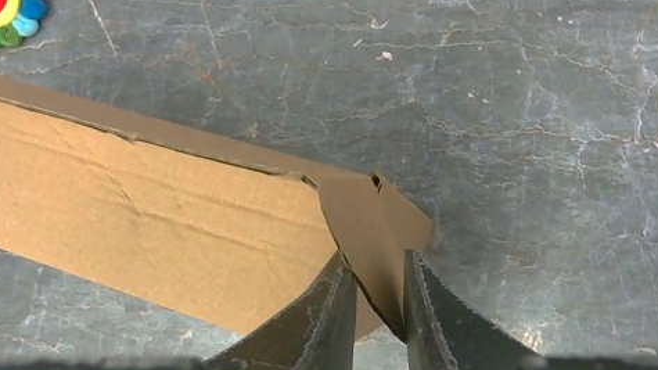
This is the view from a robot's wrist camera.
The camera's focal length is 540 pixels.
Input: am i left of the cardboard at pixel 215,227
(Y/N)
Output: N
Input: What distance separates the cardboard at pixel 215,227 from the camera? Round it. Spell it out.
Output: Seven inches
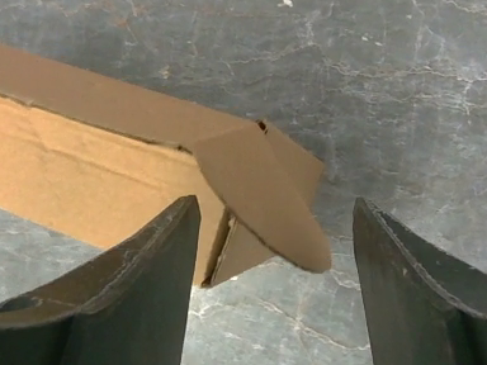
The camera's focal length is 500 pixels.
Input: am i left of the cardboard at pixel 48,140
(Y/N)
Output: N
Input: What distance separates the cardboard at pixel 48,140 from the camera? Round it. Spell it out.
Output: Seven inches
